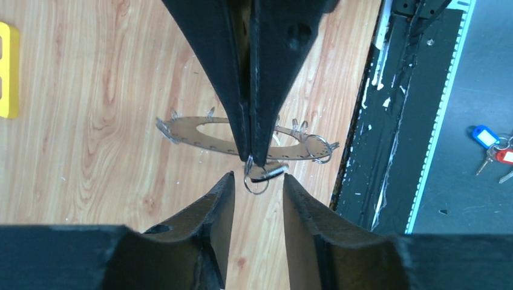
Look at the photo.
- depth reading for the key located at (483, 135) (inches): 16
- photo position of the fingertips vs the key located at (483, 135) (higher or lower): lower
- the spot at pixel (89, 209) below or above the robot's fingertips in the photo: below
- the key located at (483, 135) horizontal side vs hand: right
